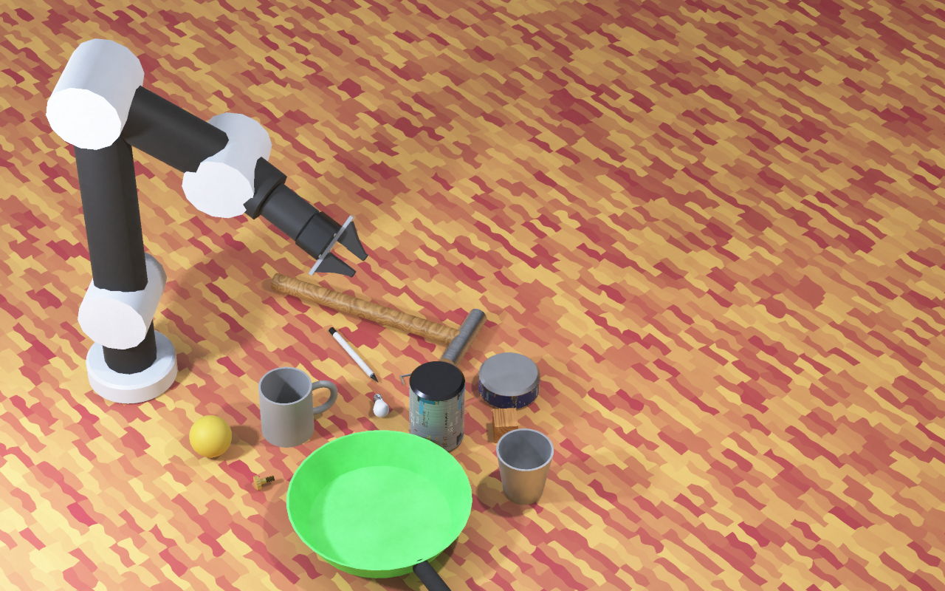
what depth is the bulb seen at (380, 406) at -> ~2.83 meters
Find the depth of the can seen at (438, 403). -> ~2.72 meters
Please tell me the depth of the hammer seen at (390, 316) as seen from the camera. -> ~2.95 meters
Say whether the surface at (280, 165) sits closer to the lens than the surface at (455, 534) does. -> no
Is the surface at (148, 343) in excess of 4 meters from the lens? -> no
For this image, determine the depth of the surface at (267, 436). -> ~2.80 meters
